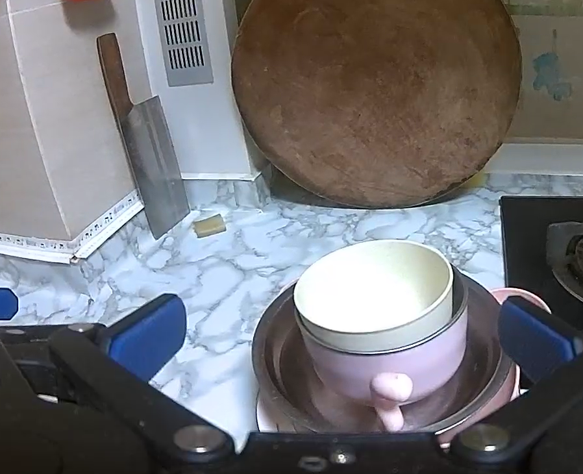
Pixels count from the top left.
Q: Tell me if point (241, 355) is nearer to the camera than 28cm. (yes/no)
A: No.
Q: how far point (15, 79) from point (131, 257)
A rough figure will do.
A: 29cm.
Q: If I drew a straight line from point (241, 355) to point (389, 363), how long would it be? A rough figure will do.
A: 20cm.
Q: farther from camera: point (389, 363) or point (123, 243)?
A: Point (123, 243).
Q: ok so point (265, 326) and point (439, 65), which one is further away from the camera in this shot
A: Point (439, 65).
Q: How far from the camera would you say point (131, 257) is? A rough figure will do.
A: 64cm.
